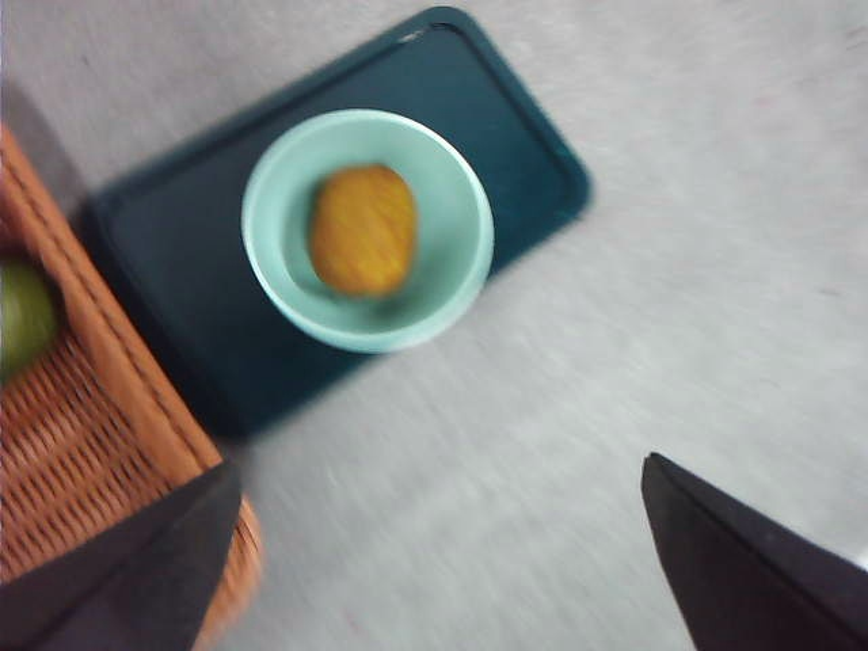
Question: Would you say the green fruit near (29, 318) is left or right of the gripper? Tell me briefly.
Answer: The green fruit near (29, 318) lies to the gripper's left.

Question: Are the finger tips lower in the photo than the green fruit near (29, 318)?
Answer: Yes.

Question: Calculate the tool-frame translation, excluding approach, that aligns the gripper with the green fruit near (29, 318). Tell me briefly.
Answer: Go 19.4 cm to the left and 2.6 cm down.

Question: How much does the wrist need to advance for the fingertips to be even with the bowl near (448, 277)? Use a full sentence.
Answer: The along-axis distance from the fingertips to the bowl near (448, 277) works out to 21.3 cm.

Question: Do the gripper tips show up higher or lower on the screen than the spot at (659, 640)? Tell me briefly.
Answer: In the picture, the gripper tips appear higher than the spot at (659, 640).

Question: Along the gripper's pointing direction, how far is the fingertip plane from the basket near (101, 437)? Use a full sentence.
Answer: The gripper's remaining advance to be level with the basket near (101, 437) is 17.4 cm.

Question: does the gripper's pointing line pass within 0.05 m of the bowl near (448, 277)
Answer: Yes.

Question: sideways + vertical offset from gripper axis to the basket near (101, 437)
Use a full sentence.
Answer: It's 17.8 cm to the left and 9.4 cm down in the gripper's frame.

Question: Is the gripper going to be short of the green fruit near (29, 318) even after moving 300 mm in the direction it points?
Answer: No.

